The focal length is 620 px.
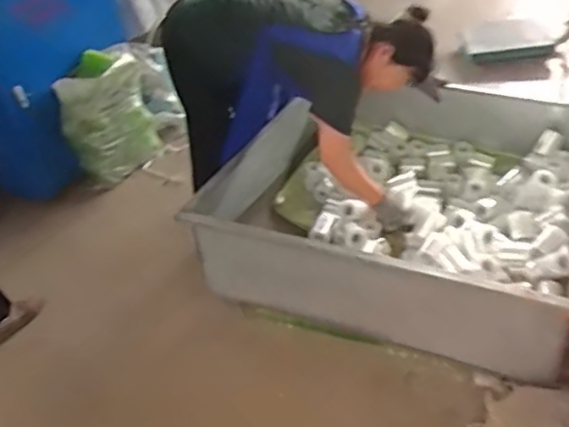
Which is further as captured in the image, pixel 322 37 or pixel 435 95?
pixel 435 95

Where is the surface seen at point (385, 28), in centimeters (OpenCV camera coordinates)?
(28.2, -51.5, 171.7)

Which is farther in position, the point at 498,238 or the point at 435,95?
the point at 435,95

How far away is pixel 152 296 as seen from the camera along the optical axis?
1.752 m

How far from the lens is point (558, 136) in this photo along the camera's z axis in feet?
6.424

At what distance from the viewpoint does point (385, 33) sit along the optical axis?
67.93 inches

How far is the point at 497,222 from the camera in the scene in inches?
71.20

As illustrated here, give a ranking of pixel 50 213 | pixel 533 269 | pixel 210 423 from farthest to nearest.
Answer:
pixel 50 213 → pixel 533 269 → pixel 210 423

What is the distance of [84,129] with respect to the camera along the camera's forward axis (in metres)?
2.062

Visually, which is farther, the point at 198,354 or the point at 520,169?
the point at 520,169

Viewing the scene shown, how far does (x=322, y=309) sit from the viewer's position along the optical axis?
1610 mm

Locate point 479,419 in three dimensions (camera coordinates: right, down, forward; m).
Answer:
(0.457, 0.481, 1.449)

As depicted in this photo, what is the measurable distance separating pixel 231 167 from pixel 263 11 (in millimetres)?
434

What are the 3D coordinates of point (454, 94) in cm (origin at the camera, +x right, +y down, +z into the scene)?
(58.3, -40.9, 211.5)

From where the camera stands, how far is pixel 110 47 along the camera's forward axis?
213.4 cm

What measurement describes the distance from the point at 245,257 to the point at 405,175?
0.598 meters

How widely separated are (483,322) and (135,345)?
91.7 centimetres

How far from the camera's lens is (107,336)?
173.6 centimetres

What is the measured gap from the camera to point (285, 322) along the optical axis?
5.498 ft

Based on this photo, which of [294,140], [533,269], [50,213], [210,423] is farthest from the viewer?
[50,213]

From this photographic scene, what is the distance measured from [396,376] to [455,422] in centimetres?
18.0

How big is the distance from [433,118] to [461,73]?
60.1 centimetres

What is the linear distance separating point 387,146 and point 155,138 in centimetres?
85.7
